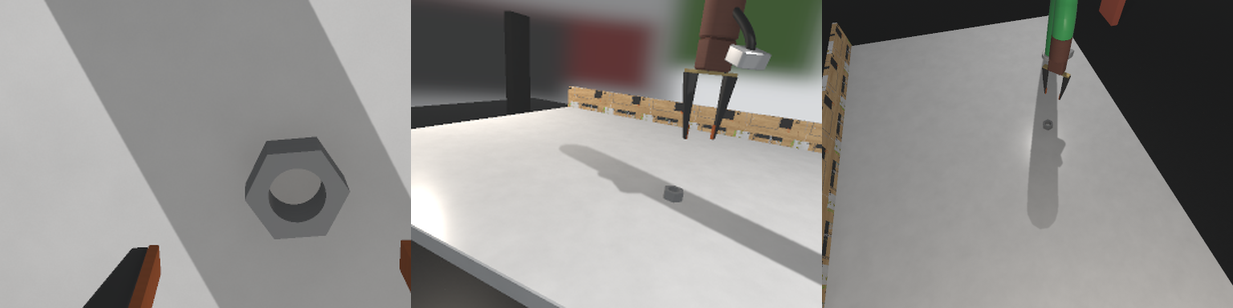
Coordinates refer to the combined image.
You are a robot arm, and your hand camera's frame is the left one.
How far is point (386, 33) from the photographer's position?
0.27m

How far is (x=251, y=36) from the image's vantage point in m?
0.27

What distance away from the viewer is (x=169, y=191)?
29.4 cm

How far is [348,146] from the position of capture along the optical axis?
28.1cm

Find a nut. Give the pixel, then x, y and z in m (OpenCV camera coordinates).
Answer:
[295, 214], at (0.040, 0.027, 0.280)

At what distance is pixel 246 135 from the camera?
0.28 meters

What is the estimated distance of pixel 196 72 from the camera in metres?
0.28

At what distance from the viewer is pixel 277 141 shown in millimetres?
280

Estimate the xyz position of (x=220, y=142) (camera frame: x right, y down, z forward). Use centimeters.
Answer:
(0.7, -0.5, 28.5)

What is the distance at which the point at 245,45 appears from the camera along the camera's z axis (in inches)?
10.68

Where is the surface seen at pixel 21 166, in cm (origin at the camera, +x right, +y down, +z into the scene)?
(-8.3, 0.6, 29.6)
